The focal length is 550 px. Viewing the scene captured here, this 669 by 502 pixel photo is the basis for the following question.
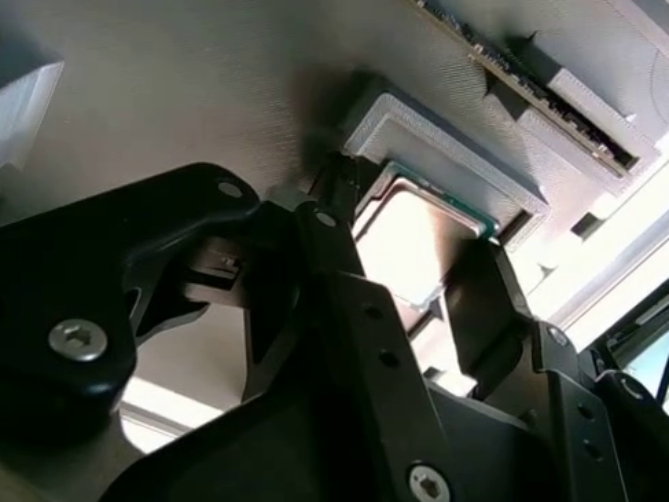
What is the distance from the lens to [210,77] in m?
0.139

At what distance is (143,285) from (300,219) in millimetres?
33

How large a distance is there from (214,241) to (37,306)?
39 mm

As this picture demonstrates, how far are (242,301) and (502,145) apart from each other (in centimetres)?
8.2

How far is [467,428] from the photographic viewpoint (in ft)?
0.275

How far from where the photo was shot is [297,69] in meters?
0.137

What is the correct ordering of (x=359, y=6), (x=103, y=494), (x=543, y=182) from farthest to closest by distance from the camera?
(x=543, y=182) > (x=359, y=6) > (x=103, y=494)

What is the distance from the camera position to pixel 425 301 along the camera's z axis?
16.2 cm

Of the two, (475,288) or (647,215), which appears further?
(647,215)

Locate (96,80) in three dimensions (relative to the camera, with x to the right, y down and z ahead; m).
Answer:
(-0.059, -0.043, 0.139)

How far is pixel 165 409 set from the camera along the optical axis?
21.7 cm

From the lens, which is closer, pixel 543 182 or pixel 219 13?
pixel 219 13

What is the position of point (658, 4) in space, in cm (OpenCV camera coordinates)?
(6.9, -5.2, 11.0)

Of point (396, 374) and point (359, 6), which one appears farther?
point (359, 6)

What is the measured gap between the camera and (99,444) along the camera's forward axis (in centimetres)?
7.1

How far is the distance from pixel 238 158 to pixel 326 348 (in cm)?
8.0

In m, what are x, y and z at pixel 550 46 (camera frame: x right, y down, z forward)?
(0.054, -0.051, 0.133)

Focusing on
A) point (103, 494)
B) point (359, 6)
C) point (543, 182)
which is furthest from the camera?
point (543, 182)

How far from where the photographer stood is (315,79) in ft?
0.455

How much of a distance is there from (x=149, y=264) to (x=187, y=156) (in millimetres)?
62

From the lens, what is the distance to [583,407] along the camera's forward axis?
0.305 feet

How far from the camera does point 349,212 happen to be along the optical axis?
4.86 inches

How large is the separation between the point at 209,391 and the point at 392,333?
0.131 meters
